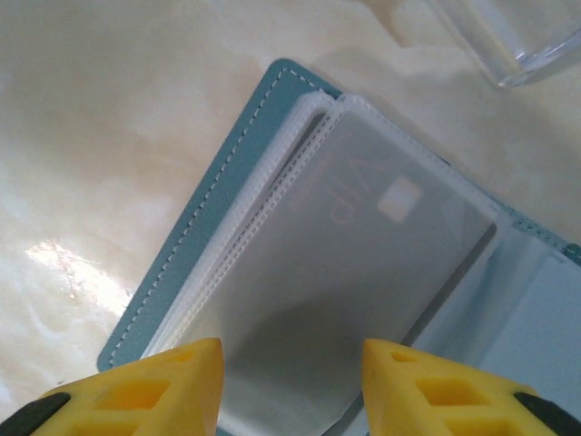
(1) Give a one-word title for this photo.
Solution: Cardholder
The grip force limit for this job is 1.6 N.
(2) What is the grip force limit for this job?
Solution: 1.6 N
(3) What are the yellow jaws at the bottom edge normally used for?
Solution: Gripping and picking up objects
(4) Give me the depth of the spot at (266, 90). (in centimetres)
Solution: 10.4
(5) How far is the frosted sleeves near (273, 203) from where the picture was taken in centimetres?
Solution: 9.5
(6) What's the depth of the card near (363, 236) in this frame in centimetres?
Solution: 9.6
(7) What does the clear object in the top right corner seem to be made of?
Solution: It seems to be made of clear glass or plastic.
